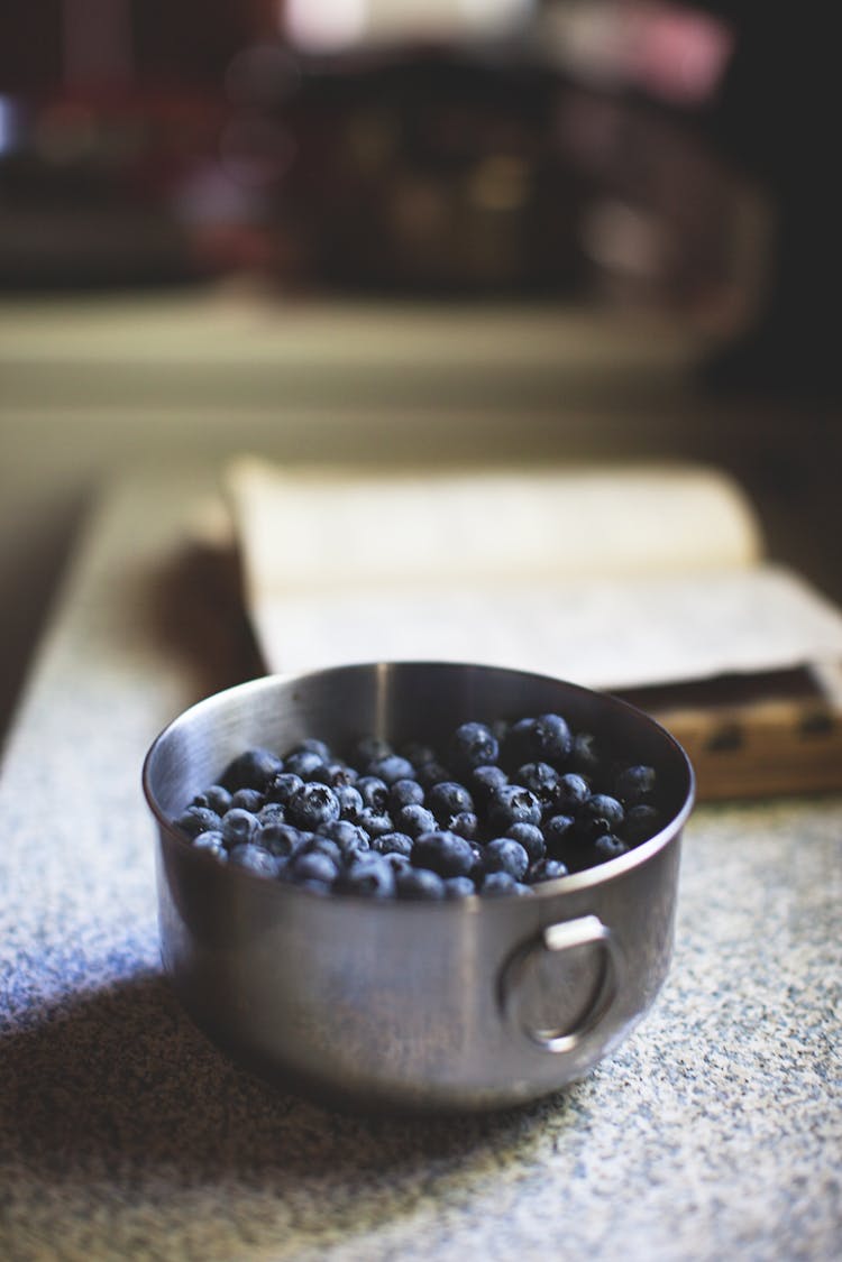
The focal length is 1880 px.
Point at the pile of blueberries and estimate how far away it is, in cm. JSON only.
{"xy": [428, 813], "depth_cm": 53.6}
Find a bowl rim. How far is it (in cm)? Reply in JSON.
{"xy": [426, 905], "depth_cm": 45.9}
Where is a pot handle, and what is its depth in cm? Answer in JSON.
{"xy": [558, 945], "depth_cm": 46.0}
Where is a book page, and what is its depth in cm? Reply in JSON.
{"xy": [485, 523], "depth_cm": 83.5}
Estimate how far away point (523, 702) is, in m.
0.596
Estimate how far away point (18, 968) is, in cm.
56.5
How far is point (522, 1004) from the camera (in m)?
0.470
